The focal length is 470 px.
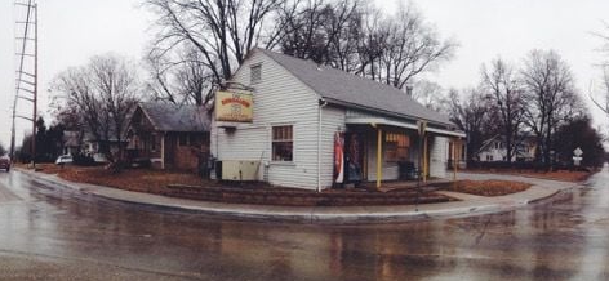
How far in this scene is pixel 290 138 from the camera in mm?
18917

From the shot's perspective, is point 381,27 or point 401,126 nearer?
point 401,126

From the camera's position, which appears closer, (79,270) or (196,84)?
(79,270)

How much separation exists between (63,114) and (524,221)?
44899 mm

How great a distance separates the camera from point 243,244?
30.5 feet

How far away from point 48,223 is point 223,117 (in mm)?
8484

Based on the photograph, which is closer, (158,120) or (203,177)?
(203,177)

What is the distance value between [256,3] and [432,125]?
14.8 m

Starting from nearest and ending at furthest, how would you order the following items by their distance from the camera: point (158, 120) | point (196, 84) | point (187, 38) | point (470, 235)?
point (470, 235) < point (187, 38) < point (158, 120) < point (196, 84)

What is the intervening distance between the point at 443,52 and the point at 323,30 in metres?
16.4

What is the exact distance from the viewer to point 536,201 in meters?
18.3

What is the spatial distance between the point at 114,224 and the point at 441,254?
788cm

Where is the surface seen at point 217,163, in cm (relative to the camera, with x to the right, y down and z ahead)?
(-364, 95, 2032)

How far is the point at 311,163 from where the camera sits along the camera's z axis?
58.1 feet

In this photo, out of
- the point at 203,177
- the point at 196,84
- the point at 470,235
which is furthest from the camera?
the point at 196,84

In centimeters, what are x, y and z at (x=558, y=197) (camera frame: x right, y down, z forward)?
(1150, 261, 2046)

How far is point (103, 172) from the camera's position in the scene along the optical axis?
30032 millimetres

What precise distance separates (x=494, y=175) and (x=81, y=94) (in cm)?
4079

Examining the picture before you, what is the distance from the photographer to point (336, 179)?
17.8 m

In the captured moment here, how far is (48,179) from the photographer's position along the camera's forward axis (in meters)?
29.9

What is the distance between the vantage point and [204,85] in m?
49.9

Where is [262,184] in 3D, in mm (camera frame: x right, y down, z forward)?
(-1668, 1800, 19321)

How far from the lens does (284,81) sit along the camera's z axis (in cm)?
1917
